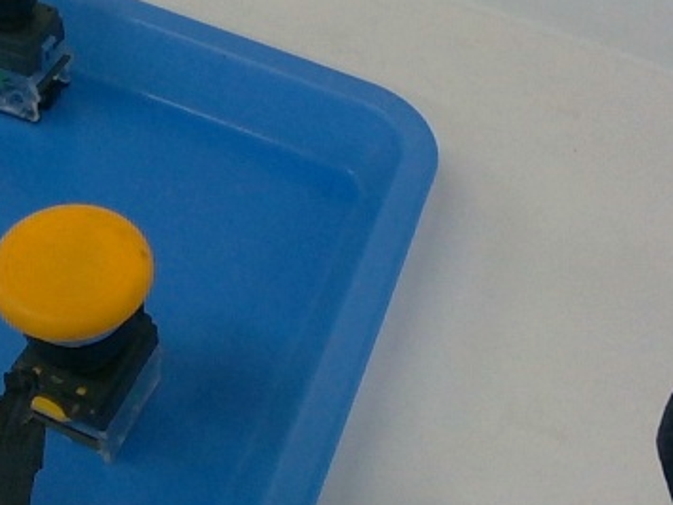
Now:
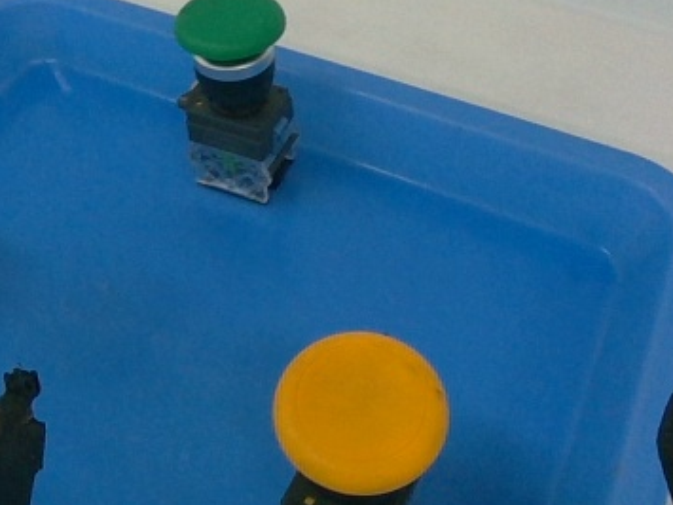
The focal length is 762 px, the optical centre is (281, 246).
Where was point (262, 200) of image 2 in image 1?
[33, 118]
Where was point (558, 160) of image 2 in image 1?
[309, 87]
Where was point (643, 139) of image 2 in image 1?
[397, 81]
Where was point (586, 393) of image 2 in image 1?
[321, 293]
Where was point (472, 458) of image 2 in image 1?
[214, 349]
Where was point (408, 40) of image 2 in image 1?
out of view
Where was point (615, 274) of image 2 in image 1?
[357, 192]
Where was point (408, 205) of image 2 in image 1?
[176, 129]
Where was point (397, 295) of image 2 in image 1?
[158, 208]
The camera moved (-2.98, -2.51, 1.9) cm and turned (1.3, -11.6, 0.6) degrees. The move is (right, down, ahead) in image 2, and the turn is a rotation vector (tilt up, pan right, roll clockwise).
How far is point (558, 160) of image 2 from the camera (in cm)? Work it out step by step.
Same point in image 1: (309, 87)
Lens distortion: small
With the camera's turn undone = (309, 87) rotated by (-1.3, 11.6, -0.6) degrees = (465, 100)
Shift in x = 465 - 558 = -93 px
Pixels from centre = 465 - 281 = 184 px
Depth = (focal length * move right - pixels from centre * move ahead) / shift = (762 * (-2.98) - 184 * 1.9) / (-93) = (-2270.76 - 349.6) / (-93) = -2620.36 / (-93) = 28.2 cm
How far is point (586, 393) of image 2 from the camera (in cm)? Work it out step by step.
Same point in image 1: (321, 293)
Lens distortion: small
With the camera's turn undone = (321, 293) rotated by (-1.3, 11.6, -0.6) degrees = (480, 311)
Shift in x = 480 - 586 = -106 px
Pixels from centre = 480 - 281 = 199 px
Depth = (focal length * move right - pixels from centre * move ahead) / shift = (762 * (-2.98) - 199 * 1.9) / (-106) = (-2270.76 - 378.1) / (-106) = -2648.86 / (-106) = 25.0 cm
